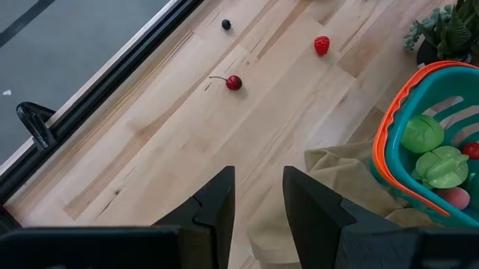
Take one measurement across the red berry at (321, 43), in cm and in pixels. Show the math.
Physical size ≈ 2.8 cm
Edge pixels: (321, 36), (321, 55)
Size in the image = 55 - 36 = 19 px
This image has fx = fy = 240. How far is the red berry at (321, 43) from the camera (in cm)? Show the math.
Depth = focal length * physical size / size in the image = 240 * 2.8 / 19 = 35.4 cm
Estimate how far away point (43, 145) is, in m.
0.320
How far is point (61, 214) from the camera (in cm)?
32.7
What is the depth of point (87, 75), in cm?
130.2
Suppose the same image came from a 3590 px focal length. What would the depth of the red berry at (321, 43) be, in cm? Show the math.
Depth = focal length * physical size / size in the image = 3590 * 2.8 / 19 = 529.1 cm
